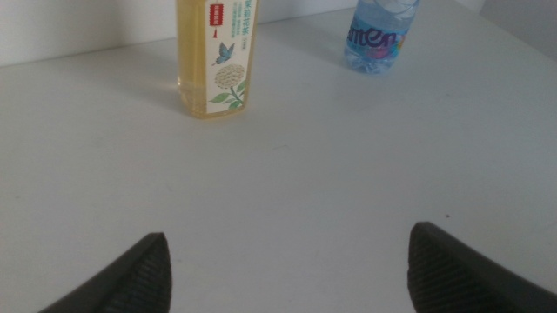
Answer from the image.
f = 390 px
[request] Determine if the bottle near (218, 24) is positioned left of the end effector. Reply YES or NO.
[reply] YES
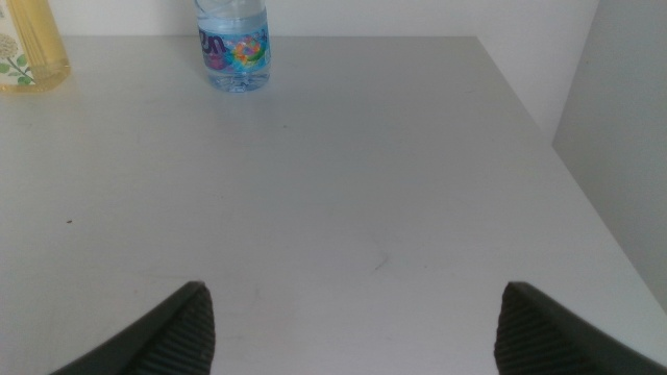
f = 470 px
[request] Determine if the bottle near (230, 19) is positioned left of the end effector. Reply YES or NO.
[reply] YES
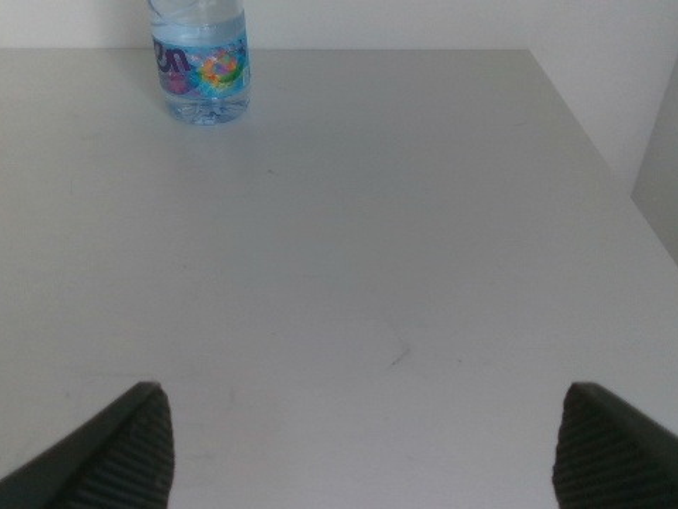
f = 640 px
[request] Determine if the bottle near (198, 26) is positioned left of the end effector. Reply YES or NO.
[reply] YES
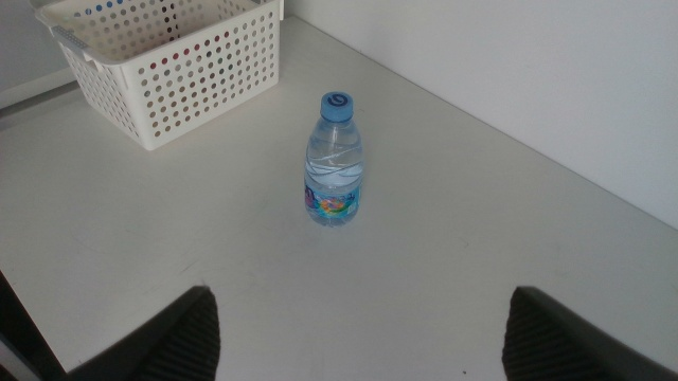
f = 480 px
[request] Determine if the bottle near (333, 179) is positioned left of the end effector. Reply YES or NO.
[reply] YES
